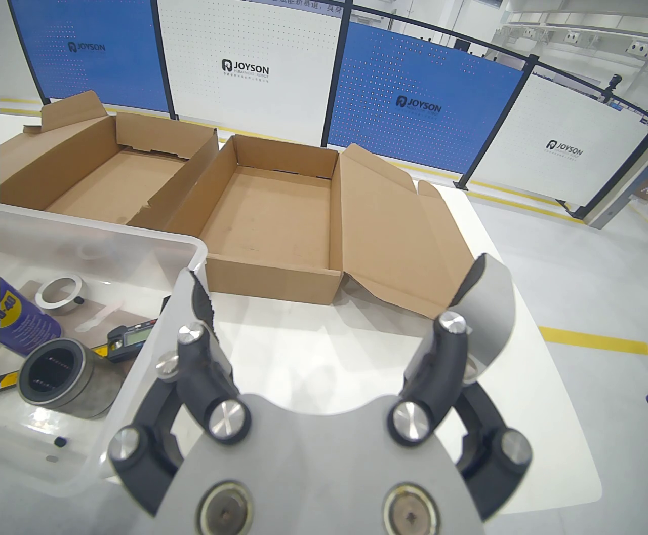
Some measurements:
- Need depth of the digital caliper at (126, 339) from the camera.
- Estimated at 23.5 centimetres.
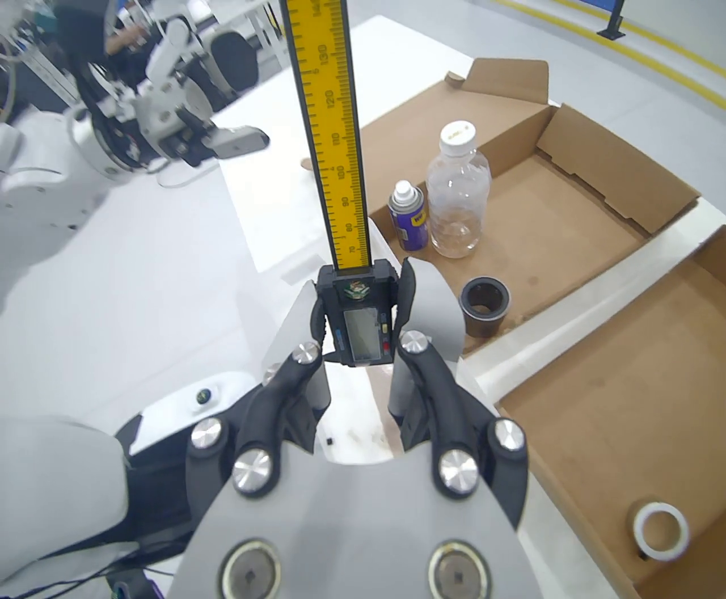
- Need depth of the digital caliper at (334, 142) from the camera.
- Estimated at 9.0 centimetres.
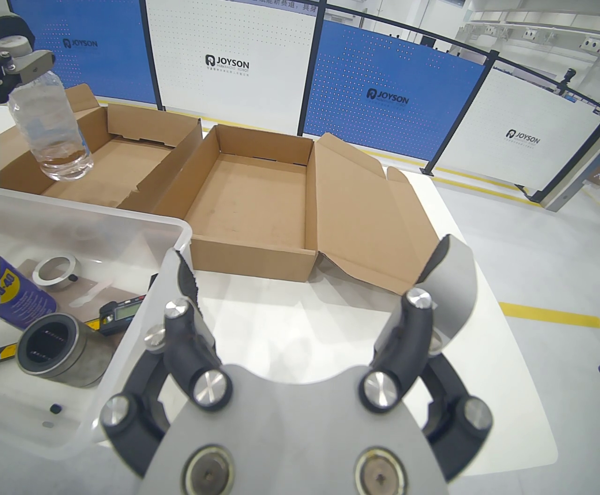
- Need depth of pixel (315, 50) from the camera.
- Estimated at 183.4 centimetres.
